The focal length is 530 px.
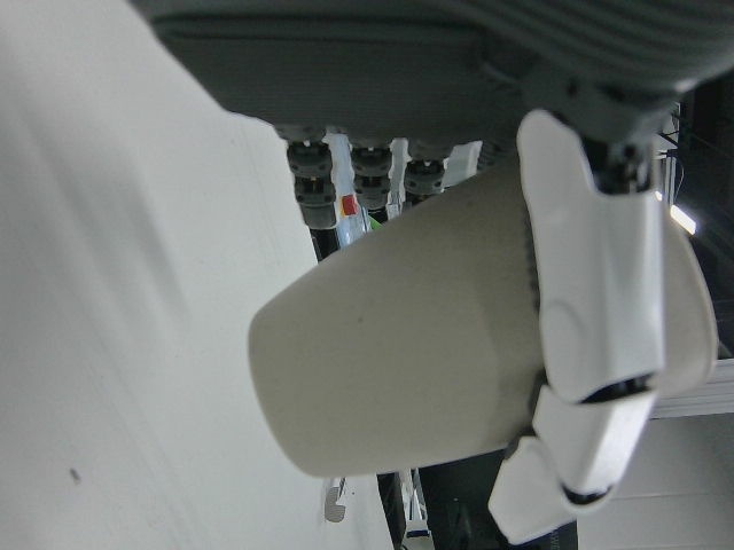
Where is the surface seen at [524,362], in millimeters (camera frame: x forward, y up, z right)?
(108, -18, 32)

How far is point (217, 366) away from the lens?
36.4cm

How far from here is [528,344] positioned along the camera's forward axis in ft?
0.352

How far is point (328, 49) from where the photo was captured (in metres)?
0.077

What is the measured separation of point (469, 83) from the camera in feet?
0.271

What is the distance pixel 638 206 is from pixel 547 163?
0.014m

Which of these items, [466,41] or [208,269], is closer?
[466,41]

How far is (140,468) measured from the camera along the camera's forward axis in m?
0.270

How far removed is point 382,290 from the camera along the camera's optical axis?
11.9 centimetres

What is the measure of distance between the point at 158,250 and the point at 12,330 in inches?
4.43

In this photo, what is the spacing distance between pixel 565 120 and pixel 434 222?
0.158ft

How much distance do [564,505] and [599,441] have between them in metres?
0.021

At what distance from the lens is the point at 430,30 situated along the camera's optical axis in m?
0.073

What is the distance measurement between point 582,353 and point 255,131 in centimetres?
45.2

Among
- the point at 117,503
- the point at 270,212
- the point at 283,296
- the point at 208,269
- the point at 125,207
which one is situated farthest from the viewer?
the point at 270,212

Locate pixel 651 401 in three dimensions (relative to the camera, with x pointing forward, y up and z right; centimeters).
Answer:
(8.3, -2.0, 4.4)

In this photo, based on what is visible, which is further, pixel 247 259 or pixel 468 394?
pixel 247 259

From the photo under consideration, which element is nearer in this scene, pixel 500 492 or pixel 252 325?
pixel 500 492

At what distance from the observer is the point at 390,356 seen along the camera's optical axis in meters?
0.117

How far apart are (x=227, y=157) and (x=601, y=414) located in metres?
0.389

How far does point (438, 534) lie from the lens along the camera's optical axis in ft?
3.945

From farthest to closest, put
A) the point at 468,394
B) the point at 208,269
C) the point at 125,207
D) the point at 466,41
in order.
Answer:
the point at 208,269
the point at 125,207
the point at 468,394
the point at 466,41

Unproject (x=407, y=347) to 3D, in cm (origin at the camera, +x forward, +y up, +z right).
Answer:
(11.5, -1.6, 0.8)
